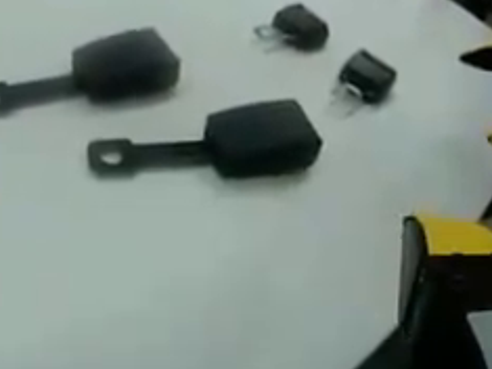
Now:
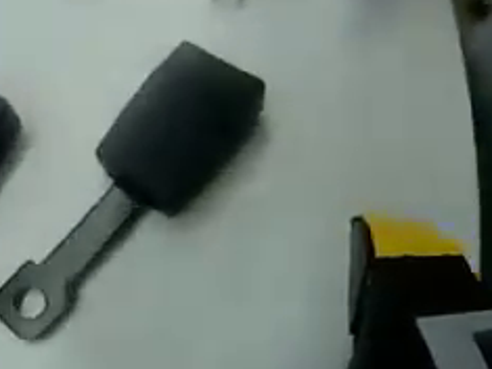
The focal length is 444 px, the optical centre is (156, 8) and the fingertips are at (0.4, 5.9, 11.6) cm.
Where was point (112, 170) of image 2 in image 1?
[209, 130]
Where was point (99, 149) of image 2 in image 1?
[210, 116]
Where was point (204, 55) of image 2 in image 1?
[300, 113]
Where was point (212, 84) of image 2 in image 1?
[294, 129]
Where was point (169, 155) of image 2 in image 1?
[244, 147]
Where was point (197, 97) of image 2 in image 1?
[281, 130]
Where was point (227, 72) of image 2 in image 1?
[307, 128]
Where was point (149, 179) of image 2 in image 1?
[225, 149]
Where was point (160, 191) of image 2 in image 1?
[225, 160]
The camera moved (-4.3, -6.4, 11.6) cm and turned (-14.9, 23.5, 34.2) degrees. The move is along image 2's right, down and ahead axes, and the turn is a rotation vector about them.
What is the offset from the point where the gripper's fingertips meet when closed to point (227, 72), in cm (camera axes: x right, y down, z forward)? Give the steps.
Same point in image 1: (307, 128)
Lens distortion: noticeable, but triangulation still works here
Corrected for the turn = (307, 128) rotated by (14.9, -23.5, -34.2) degrees = (133, -34)
Parallax in y = -34 - 72 = -106 px
Pixels from centre = -34 - 8 = -42 px
Depth = (focal length * move down - pixels from centre * move ahead) / parallax = (444 * (-6.4) - (-42) * 11.6) / (-106) = (-2841.6 - (-487.2)) / (-106) = -2354.4 / (-106) = 22.2 cm
Right of the camera = (x - centre x) * depth / focal length = (227 - 156) * 22.2 / 444 = 3.6 cm
Down from the camera = (y - centre y) * depth / focal length = (72 - 8) * 22.2 / 444 = 3.2 cm
From the fingertips = (right, down, depth) - fingertips = (3.6, 3.2, 22.2) - (0.4, 5.9, 11.6) = (3.2, -2.7, 10.6) cm
Would the fingertips close on that exact spot? no
